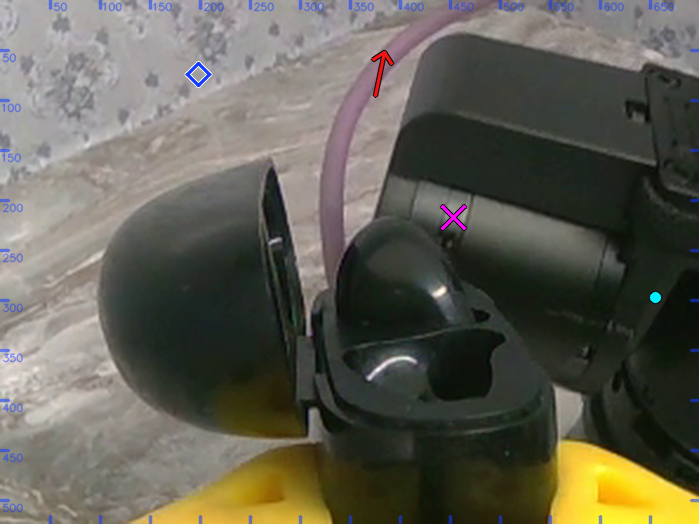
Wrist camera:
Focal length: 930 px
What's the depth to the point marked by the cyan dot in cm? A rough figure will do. 18
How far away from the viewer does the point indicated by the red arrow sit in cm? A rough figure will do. 21
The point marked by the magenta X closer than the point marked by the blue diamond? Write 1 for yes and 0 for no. 1
